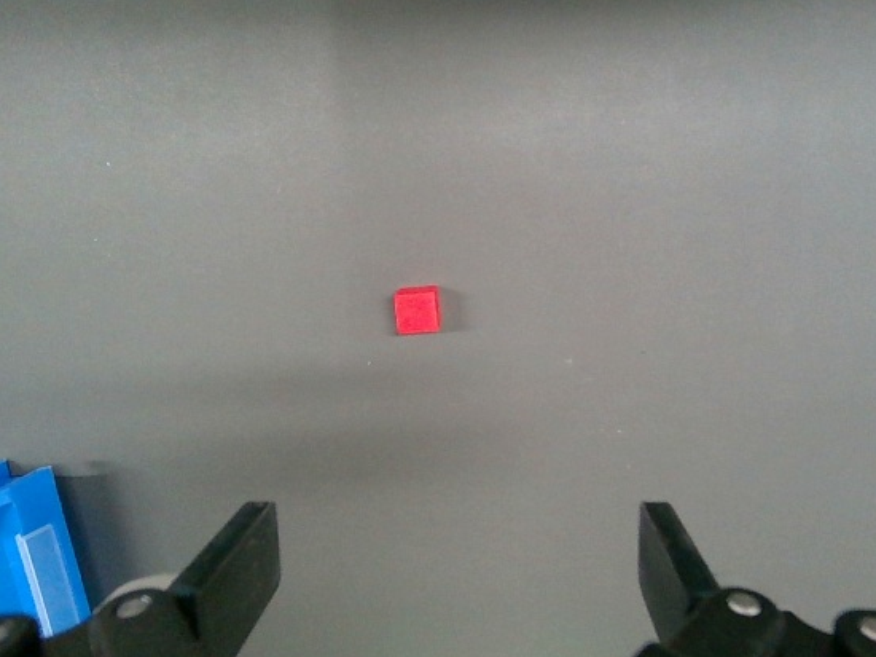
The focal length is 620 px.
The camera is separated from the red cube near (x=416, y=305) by 55.3 cm.
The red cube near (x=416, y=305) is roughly 4.0 cm across.
